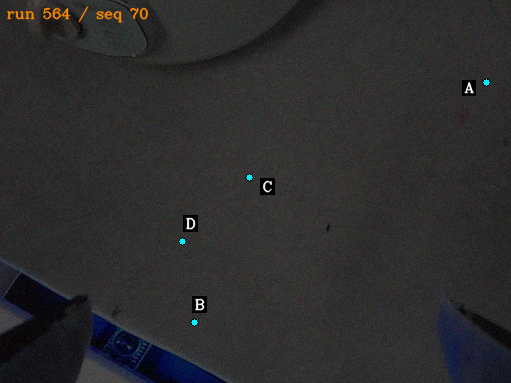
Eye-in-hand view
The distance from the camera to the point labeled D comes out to 36.7 centimetres.
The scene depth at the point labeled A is 38.6 centimetres.
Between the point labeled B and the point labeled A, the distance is 28.6 centimetres.
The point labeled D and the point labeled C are 6.8 centimetres apart.
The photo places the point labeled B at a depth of 35.6 centimetres.
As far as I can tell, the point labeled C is 37.5 centimetres from the camera.
